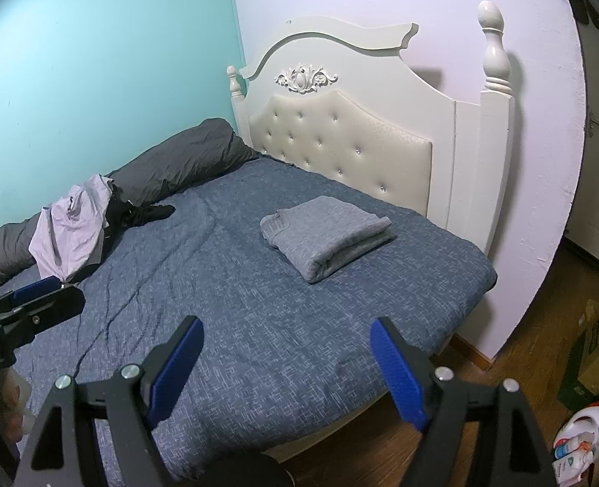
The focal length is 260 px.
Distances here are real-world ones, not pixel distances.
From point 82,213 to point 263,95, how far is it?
0.919 metres

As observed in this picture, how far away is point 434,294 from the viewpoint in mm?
419

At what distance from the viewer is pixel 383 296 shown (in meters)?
0.439

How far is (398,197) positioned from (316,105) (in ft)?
1.339

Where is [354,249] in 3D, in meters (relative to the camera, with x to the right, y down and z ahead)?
(0.113, 0.012, 0.525)

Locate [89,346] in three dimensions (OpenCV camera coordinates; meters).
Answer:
(-0.503, 0.244, 0.429)

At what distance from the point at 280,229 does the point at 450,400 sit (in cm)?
60.7

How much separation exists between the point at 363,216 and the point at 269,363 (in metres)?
0.375

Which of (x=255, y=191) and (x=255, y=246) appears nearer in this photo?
(x=255, y=246)

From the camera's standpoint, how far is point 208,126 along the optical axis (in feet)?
3.642

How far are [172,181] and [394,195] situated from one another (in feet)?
3.046

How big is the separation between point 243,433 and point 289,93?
1.034m

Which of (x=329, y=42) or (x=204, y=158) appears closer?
(x=329, y=42)

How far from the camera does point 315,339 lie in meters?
0.395

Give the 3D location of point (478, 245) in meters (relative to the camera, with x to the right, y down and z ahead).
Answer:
(0.423, 0.000, 0.503)

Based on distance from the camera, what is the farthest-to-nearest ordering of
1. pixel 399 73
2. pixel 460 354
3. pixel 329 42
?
pixel 460 354, pixel 329 42, pixel 399 73

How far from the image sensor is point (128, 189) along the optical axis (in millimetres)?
971

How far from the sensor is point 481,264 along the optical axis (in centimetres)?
44.3

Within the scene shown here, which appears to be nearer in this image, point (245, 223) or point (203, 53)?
point (245, 223)

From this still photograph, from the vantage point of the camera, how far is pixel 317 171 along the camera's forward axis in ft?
3.133

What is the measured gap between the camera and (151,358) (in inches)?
2.98

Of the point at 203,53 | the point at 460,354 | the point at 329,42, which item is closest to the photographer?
the point at 329,42

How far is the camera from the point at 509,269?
51.3 cm
